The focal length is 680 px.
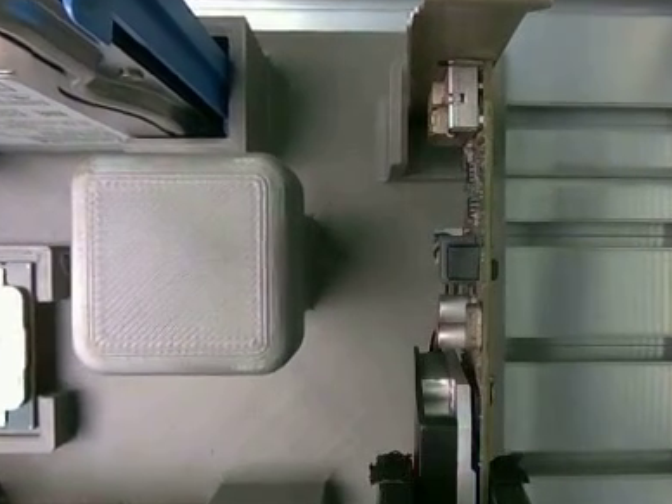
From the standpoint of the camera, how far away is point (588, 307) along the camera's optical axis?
22.5 cm

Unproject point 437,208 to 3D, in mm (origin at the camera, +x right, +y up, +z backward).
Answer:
(34, 14, -225)

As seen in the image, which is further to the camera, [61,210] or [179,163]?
[61,210]

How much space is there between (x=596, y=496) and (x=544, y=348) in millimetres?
54

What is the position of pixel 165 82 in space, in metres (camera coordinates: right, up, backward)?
(-0.036, 0.036, -0.150)

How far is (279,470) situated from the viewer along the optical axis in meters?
0.227

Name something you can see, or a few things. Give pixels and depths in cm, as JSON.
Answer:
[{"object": "gpu", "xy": [470, 286], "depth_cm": 15.3}]

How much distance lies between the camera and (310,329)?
0.745 feet

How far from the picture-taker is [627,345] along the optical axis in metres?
0.224

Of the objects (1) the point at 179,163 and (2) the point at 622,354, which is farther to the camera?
(2) the point at 622,354

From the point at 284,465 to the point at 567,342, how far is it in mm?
104

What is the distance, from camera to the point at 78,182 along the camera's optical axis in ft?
0.292

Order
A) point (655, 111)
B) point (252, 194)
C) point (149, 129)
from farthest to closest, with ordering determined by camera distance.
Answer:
point (655, 111), point (149, 129), point (252, 194)

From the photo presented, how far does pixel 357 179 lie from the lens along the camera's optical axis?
226mm

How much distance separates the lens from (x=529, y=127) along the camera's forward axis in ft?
0.747

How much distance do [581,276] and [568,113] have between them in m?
0.055

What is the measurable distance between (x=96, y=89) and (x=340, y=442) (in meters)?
0.138

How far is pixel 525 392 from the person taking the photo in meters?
0.227
